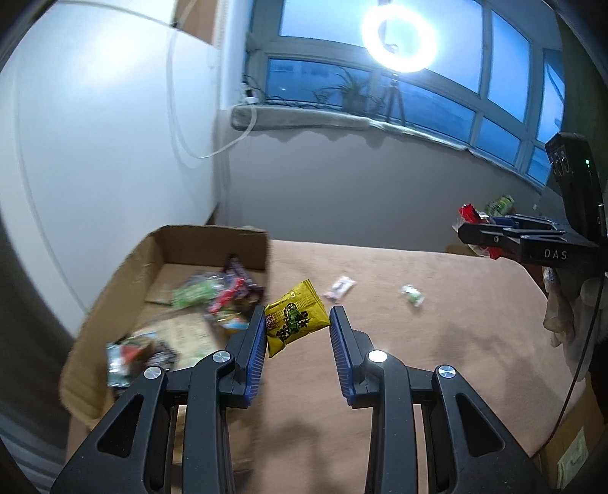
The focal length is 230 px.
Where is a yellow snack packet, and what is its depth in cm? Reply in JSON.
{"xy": [295, 322], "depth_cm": 11.0}
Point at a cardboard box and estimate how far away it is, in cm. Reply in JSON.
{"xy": [212, 243], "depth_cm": 29.3}
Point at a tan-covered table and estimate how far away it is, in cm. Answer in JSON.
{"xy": [443, 329], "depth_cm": 25.9}
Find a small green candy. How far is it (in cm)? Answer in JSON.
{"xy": [412, 294], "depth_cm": 29.5}
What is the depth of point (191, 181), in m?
0.506
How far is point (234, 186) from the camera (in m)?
0.739
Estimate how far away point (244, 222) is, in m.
0.826
